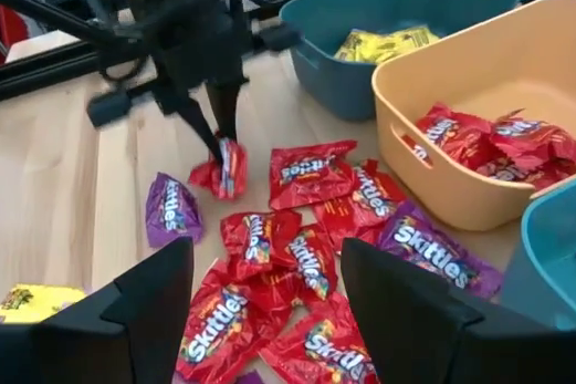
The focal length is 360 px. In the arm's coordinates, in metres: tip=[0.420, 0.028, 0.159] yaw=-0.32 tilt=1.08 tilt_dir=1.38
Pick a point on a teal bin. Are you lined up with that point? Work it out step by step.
Teal bin: at (380, 9)
Going straight down, the gripper lands at: (315, 379)
Gap right in the picture ≈ 0.133 m
Gap up in the picture ≈ 0.380 m
Picture right, in the arm's axes = (cos(yaw), sin(yaw)) = (cos(-0.32), sin(-0.32)) = (0.949, -0.315)
Picture up, in the arm's axes = (-sin(yaw), cos(yaw)) = (0.315, 0.949)
Move = gap right × picture right + gap up × picture up = 0.133 × (0.949, -0.315) + 0.380 × (0.315, 0.949) = (0.246, 0.319) m
New position = tip + move = (0.420, 0.028) + (0.246, 0.319) = (0.666, 0.347) m
Distance to move = √(0.246² + 0.319²) = 0.403 m
Lined up (within 0.02 m)? 0.403 ≥ 0.02, so no
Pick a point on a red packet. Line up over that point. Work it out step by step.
Red packet: at (312, 172)
Going straight down, the gripper lands at: (315, 379)
Gap right in the picture ≈ 0.020 m
Gap up in the picture ≈ 0.159 m
Picture right, in the arm's axes = (cos(yaw), sin(yaw)) = (cos(-0.32), sin(-0.32)) = (0.949, -0.315)
Picture up, in the arm's axes = (-sin(yaw), cos(yaw)) = (0.315, 0.949)
Move = gap right × picture right + gap up × picture up = 0.020 × (0.949, -0.315) + 0.159 × (0.315, 0.949) = (0.069, 0.145) m
New position = tip + move = (0.420, 0.028) + (0.069, 0.145) = (0.489, 0.173) m
Distance to move = √(0.069² + 0.145²) = 0.161 m
Lined up before moving (within 0.02 m)? 0.161 ≥ 0.02, so no
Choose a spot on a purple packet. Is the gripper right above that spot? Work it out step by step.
Purple packet: at (174, 219)
Going straight down, the gripper lands at: (315, 379)
Gap right in the picture ≈ -0.104 m
Gap up in the picture ≈ 0.130 m
Picture right, in the arm's axes = (cos(yaw), sin(yaw)) = (cos(-0.32), sin(-0.32)) = (0.949, -0.315)
Picture up, in the arm's axes = (-sin(yaw), cos(yaw)) = (0.315, 0.949)
Move = gap right × picture right + gap up × picture up = -0.104 × (0.949, -0.315) + 0.130 × (0.315, 0.949) = (-0.058, 0.156) m
New position = tip + move = (0.420, 0.028) + (-0.058, 0.156) = (0.362, 0.184) m
Distance to move = √((-0.058)² + 0.156²) = 0.166 m
Lined up (within 0.02 m)? 0.166 ≥ 0.02, so no
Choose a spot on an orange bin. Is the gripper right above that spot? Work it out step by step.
Orange bin: at (503, 68)
Going straight down, the gripper lands at: (315, 379)
Gap right in the picture ≈ 0.210 m
Gap up in the picture ≈ 0.244 m
Picture right, in the arm's axes = (cos(yaw), sin(yaw)) = (cos(-0.32), sin(-0.32)) = (0.949, -0.315)
Picture up, in the arm's axes = (-sin(yaw), cos(yaw)) = (0.315, 0.949)
Move = gap right × picture right + gap up × picture up = 0.210 × (0.949, -0.315) + 0.244 × (0.315, 0.949) = (0.276, 0.165) m
New position = tip + move = (0.420, 0.028) + (0.276, 0.165) = (0.696, 0.193) m
Distance to move = √(0.276² + 0.165²) = 0.322 m
Lined up (within 0.02 m)? 0.322 ≥ 0.02, so no
